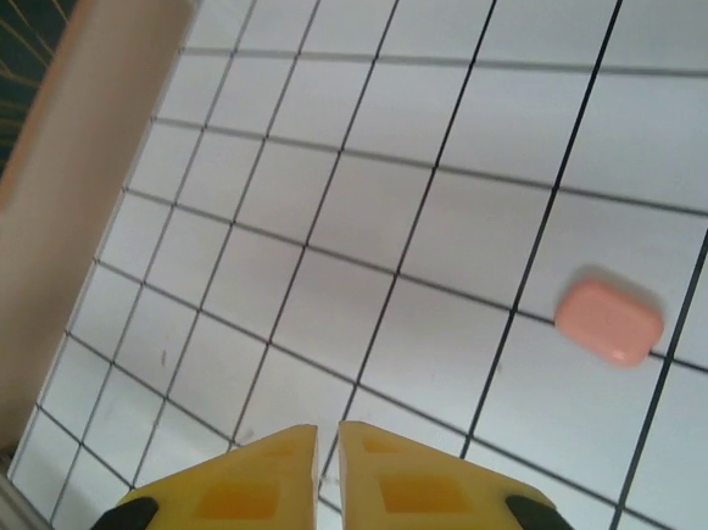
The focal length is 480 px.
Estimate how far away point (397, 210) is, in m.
0.431
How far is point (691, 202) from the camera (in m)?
0.323
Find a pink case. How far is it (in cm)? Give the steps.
Location: (611, 321)
Opposite edges: (591, 351), (626, 294)
Apparent span = √((626 - 591)² + (351 - 294)²) = 67 px
Actual span ≈ 4.4 cm
Distance from the camera = focal length × actual span / apparent span = 480 × 4.4 / 67 = 31.5 cm
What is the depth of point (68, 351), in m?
0.612
